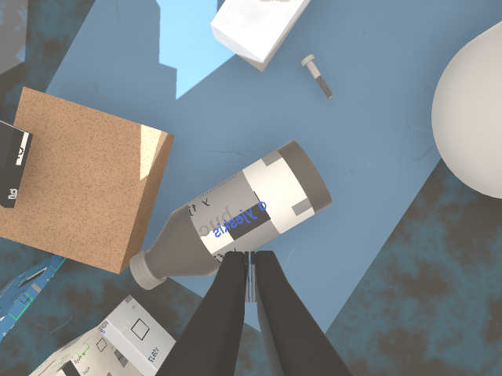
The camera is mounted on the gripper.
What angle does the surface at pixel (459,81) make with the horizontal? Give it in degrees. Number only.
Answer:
89
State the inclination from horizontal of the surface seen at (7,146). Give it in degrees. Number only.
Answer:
28
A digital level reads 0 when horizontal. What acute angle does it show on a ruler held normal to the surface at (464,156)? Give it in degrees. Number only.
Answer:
1
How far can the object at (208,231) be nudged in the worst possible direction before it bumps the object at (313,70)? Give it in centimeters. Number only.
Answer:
5
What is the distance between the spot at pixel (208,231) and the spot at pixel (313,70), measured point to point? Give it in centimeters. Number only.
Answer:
16
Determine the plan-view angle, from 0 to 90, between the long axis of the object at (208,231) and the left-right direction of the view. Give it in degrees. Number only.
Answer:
31
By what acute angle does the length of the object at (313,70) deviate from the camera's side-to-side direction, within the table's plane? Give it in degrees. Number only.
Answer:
57
